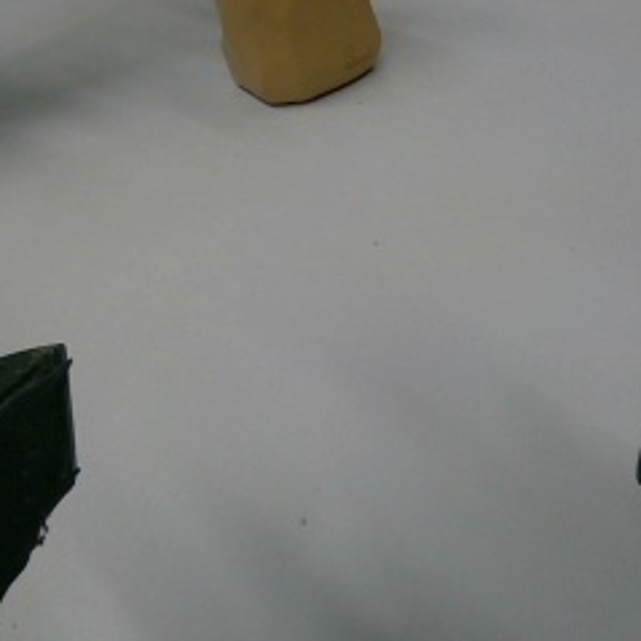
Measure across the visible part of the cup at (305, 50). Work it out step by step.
True size ≈ 8.2 cm
Endpoints: (223, 50), (379, 50)
Apparent size = 379 - 223 = 156 px
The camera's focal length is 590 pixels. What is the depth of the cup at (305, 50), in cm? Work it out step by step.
Distance from the camera = focal length * true size / apparent size = 590 * 8.2 / 156 = 31.0 cm
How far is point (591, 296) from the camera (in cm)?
18.6
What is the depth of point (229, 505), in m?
0.161
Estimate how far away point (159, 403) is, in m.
0.189
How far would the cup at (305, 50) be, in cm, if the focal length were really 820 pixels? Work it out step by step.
Distance from the camera = focal length * true size / apparent size = 820 * 8.2 / 156 = 43.1 cm
